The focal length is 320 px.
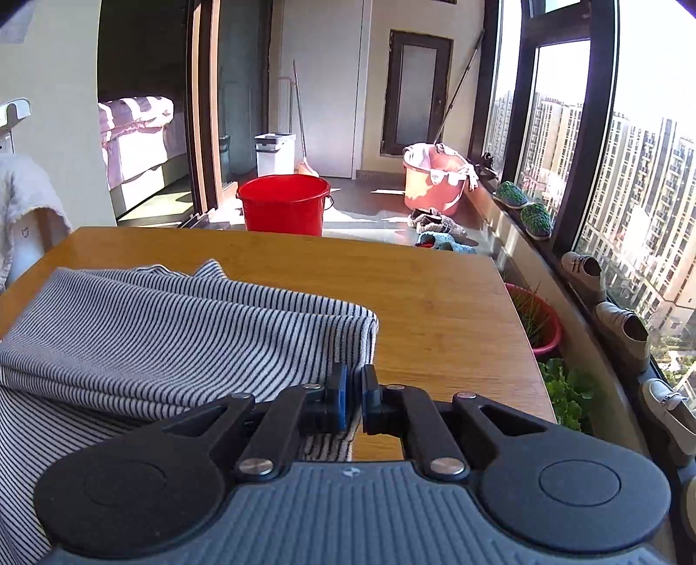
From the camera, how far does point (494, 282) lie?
1.017 feet

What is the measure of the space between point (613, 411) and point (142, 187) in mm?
2468

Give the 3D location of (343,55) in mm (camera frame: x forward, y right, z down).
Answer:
(1779, -59, -1631)

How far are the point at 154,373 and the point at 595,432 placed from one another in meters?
0.895

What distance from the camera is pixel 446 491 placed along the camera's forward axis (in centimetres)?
4.8

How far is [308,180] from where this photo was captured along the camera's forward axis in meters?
1.202

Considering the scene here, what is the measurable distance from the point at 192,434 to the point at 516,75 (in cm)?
188.2

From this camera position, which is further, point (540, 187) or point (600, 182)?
point (540, 187)

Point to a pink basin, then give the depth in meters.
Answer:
(435,178), 1.669 meters

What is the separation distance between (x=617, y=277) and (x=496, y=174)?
3.998 ft

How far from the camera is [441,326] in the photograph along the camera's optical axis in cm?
25.2

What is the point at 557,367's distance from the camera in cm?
71.7

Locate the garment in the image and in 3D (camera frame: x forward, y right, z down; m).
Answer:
[173,330], at (0.165, -0.102, 0.020)

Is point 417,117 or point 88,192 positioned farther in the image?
point 417,117

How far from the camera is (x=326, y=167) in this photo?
2262 millimetres

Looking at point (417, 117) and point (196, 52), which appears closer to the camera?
point (196, 52)

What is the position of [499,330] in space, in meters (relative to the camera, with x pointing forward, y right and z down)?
(0.252, 0.123, 0.030)

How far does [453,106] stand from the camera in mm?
1963

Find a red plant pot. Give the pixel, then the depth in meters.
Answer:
(535,321), 0.938 meters

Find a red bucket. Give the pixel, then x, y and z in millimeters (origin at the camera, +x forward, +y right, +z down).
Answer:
(283, 204), at (997, -221, -290)

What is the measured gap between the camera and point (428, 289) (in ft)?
0.956
